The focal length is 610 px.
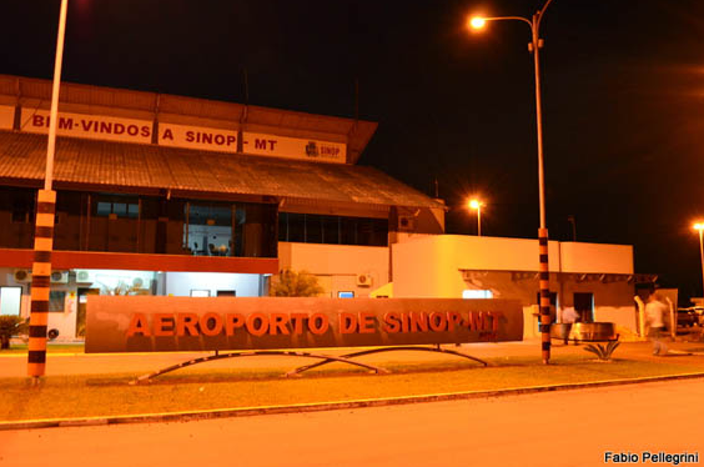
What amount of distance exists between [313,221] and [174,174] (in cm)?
787

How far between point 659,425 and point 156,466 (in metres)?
6.46

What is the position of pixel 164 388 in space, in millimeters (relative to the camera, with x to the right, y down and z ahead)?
(-3495, 2890, 11340)

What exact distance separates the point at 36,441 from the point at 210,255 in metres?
23.1

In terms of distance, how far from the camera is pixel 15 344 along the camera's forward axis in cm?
2491

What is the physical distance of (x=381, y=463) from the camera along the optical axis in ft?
20.6

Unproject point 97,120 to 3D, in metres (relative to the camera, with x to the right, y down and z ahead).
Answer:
(-13.80, -6.14, 33.04)

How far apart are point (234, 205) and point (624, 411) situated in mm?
23517

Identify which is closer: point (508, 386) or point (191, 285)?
point (508, 386)

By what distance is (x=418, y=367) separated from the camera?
15.3 m

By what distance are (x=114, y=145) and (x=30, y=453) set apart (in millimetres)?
28192

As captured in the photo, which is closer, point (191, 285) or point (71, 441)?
point (71, 441)

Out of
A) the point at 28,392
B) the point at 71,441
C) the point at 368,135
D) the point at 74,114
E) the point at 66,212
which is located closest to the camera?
the point at 71,441

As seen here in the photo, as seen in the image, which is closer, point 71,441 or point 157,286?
point 71,441

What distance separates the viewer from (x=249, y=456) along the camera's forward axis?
659 centimetres

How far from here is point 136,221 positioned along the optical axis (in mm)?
28793

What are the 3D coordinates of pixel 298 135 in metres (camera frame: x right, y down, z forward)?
(-3.23, -5.95, 37.13)

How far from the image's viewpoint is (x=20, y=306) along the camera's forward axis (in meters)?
27.4

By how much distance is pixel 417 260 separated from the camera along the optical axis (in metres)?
30.7

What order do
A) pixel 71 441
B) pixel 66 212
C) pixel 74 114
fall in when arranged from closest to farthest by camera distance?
pixel 71 441
pixel 66 212
pixel 74 114

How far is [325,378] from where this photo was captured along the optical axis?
13125mm

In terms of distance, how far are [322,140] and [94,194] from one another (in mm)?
14636

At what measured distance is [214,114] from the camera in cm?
3506
